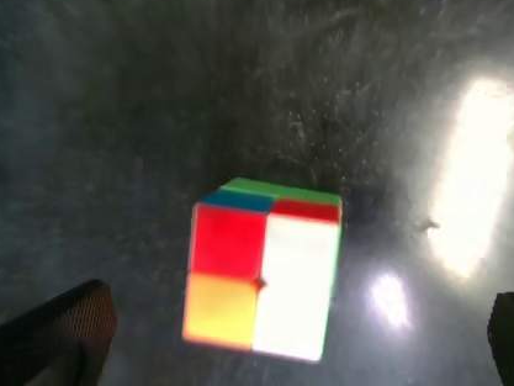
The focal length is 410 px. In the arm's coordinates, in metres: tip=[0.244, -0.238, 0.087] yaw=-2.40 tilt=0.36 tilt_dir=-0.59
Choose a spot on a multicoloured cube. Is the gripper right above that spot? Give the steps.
Multicoloured cube: at (264, 269)
Spot straight below the gripper: (318, 244)
Gap right in the image: about -0.018 m
Gap up in the image: about -0.011 m
Image right, in the arm's axes = (cos(yaw), sin(yaw)) = (cos(-2.40), sin(-2.40)) = (-0.737, -0.675)
Image up, in the arm's axes = (-sin(yaw), cos(yaw)) = (0.675, -0.737)
Move = gap right * image right + gap up * image up = -0.018 * (-0.737, -0.675) + (-0.011) * (0.675, -0.737) = (0.006, 0.020) m
Target = tip + move = (0.244, -0.238) + (0.006, 0.020) = (0.250, -0.218) m
Length of the move = sqrt(0.006^2 + 0.020^2) = 0.021 m
Lined up (within 0.02 m)? 0.021 >= 0.02, so no
